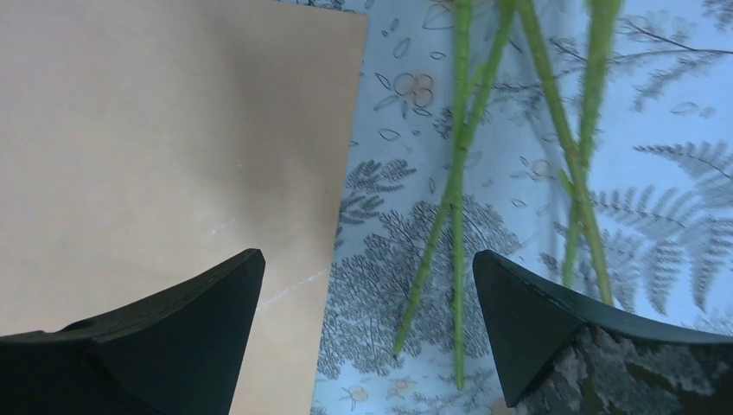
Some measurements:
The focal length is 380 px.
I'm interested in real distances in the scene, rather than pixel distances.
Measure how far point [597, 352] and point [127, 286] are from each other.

24.0 cm

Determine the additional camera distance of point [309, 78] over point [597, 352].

9.2 cm

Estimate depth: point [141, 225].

20.0 cm

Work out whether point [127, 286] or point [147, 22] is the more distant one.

point [127, 286]

